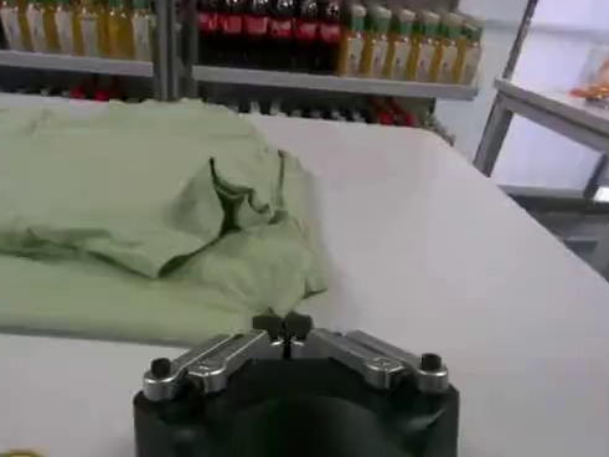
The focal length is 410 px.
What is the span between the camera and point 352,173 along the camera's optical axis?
0.446 m

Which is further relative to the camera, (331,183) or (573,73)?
(573,73)

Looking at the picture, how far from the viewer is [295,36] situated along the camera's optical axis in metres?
1.226

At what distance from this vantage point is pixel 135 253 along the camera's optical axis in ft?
0.805

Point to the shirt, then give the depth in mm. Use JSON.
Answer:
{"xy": [57, 186], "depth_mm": 327}

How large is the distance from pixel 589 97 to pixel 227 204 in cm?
107.3

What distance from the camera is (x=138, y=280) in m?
0.244

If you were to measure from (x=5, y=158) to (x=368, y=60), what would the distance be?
1112 millimetres

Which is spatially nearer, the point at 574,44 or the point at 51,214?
the point at 51,214

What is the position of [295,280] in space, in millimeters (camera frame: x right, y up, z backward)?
(-6, -31, -248)

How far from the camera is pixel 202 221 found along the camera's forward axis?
28.6cm

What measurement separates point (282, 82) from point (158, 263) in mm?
1105

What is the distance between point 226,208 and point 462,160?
351mm

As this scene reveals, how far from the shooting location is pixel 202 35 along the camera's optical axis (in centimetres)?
120.0

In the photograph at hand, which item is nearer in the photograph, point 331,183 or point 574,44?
point 331,183

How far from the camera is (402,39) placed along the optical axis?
1.251 meters

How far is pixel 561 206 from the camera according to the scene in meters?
2.373

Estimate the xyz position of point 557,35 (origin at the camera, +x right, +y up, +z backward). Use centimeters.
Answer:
(114.1, 87.2, -195.5)
